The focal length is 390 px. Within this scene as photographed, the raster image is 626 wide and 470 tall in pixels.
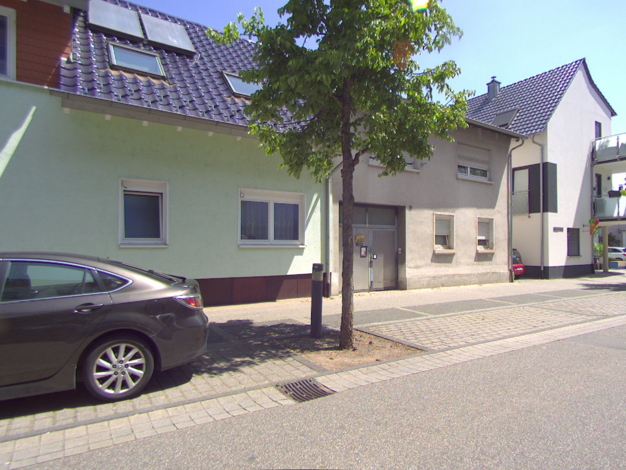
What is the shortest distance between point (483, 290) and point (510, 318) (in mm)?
4974

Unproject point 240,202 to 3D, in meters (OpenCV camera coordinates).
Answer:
(-1.92, -0.82, 10.16)

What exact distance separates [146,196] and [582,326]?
9.47 metres

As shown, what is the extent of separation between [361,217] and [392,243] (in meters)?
1.63

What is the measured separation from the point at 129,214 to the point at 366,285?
7.52 meters

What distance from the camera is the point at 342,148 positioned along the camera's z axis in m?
6.05

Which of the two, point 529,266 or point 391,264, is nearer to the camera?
point 391,264

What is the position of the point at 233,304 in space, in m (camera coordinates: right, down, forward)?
(-1.96, 1.64, 9.44)

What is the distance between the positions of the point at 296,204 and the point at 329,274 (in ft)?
7.31

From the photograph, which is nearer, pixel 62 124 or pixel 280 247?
pixel 62 124

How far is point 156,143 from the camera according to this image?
8648 millimetres

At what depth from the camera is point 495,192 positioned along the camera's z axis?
1632 cm

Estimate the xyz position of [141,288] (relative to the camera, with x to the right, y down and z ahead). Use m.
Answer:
(-1.80, 0.54, 4.01)

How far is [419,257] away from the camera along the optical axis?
44.8 feet

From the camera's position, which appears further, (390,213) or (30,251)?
(390,213)

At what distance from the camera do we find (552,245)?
1891 centimetres

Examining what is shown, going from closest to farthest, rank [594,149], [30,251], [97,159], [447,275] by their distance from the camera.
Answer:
[30,251] → [97,159] → [447,275] → [594,149]

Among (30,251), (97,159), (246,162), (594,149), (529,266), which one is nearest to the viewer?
(30,251)

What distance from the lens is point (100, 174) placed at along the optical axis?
315 inches

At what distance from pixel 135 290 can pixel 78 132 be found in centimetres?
541

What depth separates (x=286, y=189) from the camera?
34.4 feet

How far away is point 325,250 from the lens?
36.3 feet

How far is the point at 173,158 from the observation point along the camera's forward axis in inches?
348
